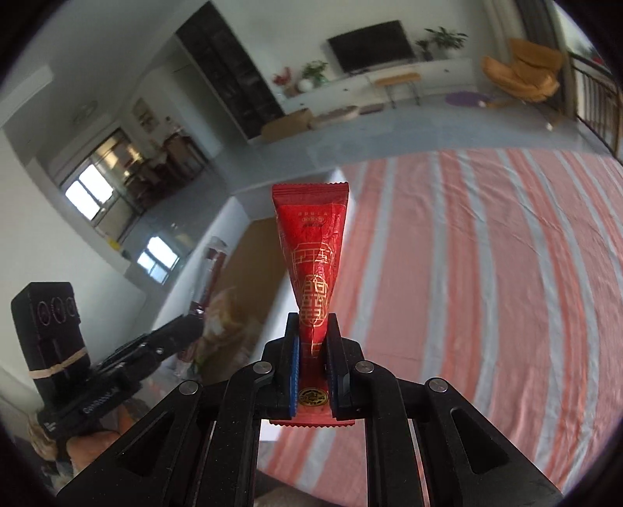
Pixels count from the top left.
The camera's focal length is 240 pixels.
1. What margin of depth does pixel column 180, row 109 have over pixel column 247, row 322?
about 2.8m
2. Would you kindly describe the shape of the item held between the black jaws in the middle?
It is long and narrow, with flat, zigzag-edged ends.
3. Looking at this photo, what's the depth of the red pouch @ column 314, row 249?
about 0.1m
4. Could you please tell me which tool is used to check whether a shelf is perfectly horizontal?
A spirit level.
5. Pixel column 234, row 171 or pixel column 247, row 183, farther from camera?
pixel column 234, row 171
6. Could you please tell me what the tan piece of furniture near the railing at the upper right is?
It is a chair.
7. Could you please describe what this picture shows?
A black gripper holds a shiny red packet with gold designs above a pink striped cloth and an open white box, with a living room in the background.
